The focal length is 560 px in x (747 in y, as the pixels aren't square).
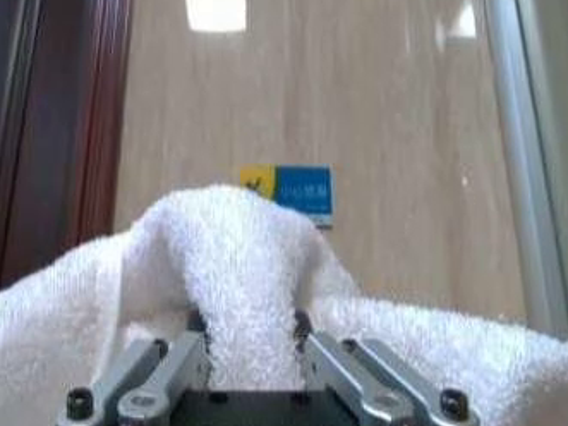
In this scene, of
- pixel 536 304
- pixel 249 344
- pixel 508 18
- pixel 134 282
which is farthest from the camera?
pixel 508 18

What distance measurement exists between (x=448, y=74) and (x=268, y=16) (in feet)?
0.929

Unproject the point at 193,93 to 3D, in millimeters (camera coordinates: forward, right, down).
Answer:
(825, -139, -138)

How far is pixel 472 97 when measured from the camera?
0.854 metres

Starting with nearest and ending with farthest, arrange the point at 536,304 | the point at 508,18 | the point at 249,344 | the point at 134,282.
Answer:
1. the point at 249,344
2. the point at 134,282
3. the point at 536,304
4. the point at 508,18

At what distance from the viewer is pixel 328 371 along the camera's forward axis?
0.526ft

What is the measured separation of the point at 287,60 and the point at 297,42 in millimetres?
32

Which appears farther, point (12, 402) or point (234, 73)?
point (234, 73)

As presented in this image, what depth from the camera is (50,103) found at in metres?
0.907

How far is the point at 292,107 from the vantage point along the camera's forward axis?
83.2 cm

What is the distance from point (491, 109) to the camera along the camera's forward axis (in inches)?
33.50

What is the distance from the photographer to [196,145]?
2.633 feet

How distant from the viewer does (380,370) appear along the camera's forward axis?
158mm

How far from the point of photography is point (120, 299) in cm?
20.7

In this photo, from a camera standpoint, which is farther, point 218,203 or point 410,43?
point 410,43

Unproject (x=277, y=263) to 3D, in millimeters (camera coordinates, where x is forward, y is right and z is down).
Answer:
(203, -3, 13)

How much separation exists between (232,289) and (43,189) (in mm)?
766

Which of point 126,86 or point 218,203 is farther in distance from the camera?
point 126,86

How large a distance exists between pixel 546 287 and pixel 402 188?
0.654ft

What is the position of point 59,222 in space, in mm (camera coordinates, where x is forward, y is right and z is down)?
(841, -353, 10)

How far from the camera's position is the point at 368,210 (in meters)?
0.794

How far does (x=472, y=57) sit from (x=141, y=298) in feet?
2.547

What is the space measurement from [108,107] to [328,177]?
32.7cm
